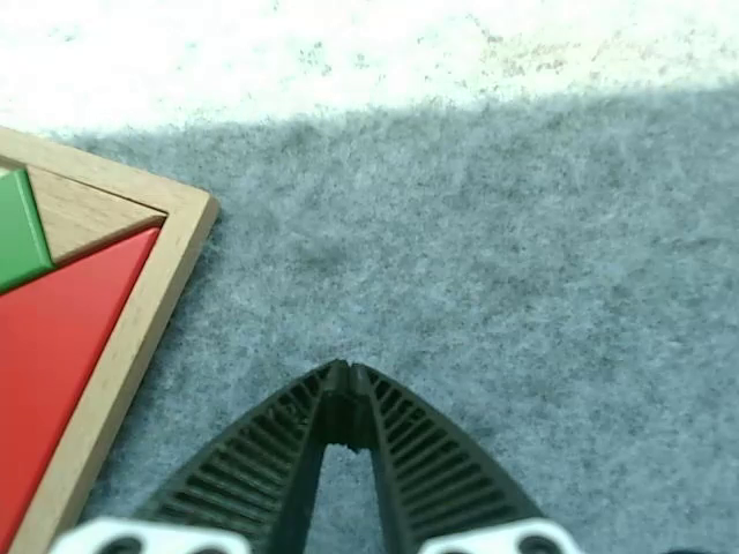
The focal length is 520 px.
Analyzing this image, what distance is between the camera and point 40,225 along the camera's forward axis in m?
0.15

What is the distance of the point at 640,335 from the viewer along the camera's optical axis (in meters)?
0.14

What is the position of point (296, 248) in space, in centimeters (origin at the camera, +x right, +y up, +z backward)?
(-2.6, 0.9, -15.6)

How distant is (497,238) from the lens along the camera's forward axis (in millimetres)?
154

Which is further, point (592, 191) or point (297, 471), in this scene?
point (592, 191)

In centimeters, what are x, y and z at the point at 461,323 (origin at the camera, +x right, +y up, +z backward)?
(2.2, -1.3, -14.8)

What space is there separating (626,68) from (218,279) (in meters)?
0.14

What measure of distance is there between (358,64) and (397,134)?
0.095ft

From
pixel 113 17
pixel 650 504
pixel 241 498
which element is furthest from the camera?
pixel 113 17

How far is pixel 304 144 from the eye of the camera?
0.17 metres

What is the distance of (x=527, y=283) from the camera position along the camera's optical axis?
150 millimetres

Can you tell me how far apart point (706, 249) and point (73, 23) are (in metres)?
0.22

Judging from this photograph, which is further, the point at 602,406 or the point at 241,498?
the point at 602,406

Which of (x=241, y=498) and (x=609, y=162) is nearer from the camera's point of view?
(x=241, y=498)

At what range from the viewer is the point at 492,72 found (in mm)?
168

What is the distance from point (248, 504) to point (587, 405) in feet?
0.31

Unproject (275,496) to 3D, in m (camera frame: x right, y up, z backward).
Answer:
(-0.018, -0.036, -0.086)

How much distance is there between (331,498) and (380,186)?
90 mm

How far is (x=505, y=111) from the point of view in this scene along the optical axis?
0.539ft

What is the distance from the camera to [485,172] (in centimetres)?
15.9

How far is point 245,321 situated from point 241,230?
28 millimetres

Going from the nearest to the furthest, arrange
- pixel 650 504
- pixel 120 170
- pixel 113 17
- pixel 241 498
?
1. pixel 241 498
2. pixel 650 504
3. pixel 120 170
4. pixel 113 17

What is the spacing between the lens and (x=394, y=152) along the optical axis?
163 mm
